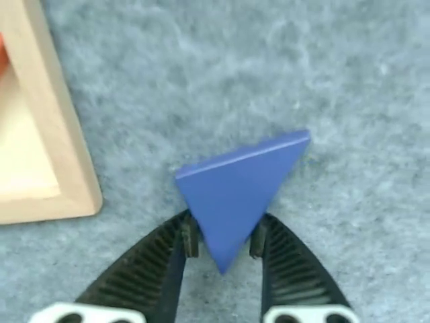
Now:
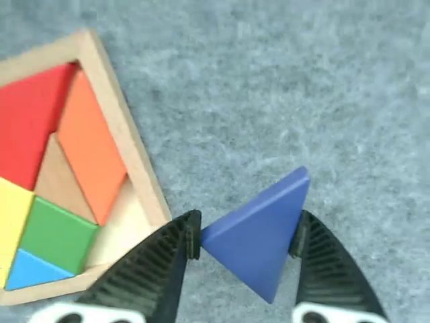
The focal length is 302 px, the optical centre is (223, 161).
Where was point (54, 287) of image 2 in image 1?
out of view
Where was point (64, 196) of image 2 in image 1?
out of view
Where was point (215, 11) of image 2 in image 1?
out of view
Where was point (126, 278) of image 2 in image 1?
on the gripper
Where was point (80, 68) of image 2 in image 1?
out of view
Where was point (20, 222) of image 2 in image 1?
out of view
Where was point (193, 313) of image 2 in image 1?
hidden
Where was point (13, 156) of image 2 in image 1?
out of view
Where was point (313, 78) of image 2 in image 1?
out of view
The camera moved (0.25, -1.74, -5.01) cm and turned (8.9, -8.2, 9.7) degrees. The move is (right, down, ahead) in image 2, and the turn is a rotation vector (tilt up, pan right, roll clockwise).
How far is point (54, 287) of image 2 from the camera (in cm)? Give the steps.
In image 1: out of view, so can't triangulate
Depth by eye: about 17.4 cm
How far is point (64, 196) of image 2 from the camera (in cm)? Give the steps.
In image 1: out of view, so can't triangulate
Depth by eye: about 15.5 cm
